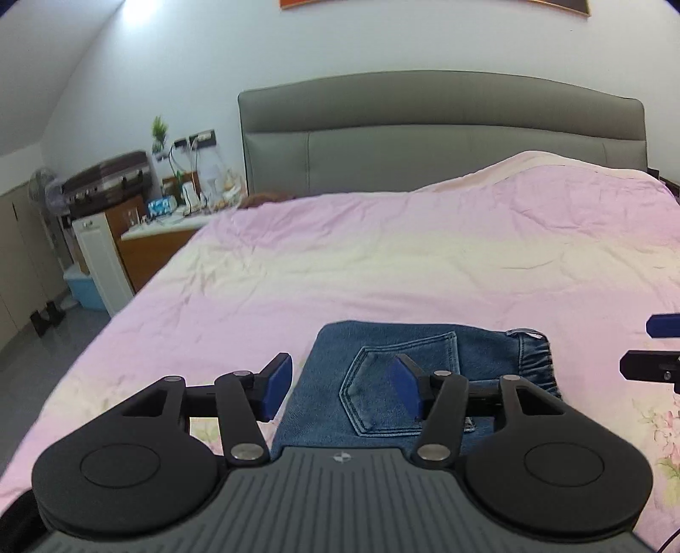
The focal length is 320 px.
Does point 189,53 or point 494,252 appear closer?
point 494,252

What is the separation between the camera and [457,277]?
572 millimetres

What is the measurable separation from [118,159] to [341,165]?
1.273 m

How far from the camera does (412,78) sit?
1.022 m

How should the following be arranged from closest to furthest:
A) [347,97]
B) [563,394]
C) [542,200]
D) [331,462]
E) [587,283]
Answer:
[331,462] < [563,394] < [587,283] < [542,200] < [347,97]

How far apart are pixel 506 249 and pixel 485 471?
685 millimetres

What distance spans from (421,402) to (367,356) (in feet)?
0.958

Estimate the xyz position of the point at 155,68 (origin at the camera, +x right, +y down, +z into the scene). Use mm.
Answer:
(-1091, -1271, 1272)

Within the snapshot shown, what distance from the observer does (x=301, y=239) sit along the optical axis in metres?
0.770

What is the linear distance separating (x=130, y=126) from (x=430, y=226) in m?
1.917

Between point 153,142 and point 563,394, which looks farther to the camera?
point 153,142

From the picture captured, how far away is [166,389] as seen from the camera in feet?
0.273

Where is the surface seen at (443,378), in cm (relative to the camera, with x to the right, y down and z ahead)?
(3.5, 3.2, 10.1)

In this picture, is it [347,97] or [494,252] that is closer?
[494,252]

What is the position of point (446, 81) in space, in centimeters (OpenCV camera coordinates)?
(40.6, -79.5, 99.3)

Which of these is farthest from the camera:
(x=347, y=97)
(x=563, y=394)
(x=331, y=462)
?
(x=347, y=97)

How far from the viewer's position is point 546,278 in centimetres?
53.0

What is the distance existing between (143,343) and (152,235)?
3.319 ft

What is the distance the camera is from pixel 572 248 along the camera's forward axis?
60.5cm

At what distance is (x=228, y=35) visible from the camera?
114.7cm

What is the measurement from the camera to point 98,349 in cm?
45.6

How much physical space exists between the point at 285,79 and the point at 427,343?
1383mm

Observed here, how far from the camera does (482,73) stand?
0.945 meters
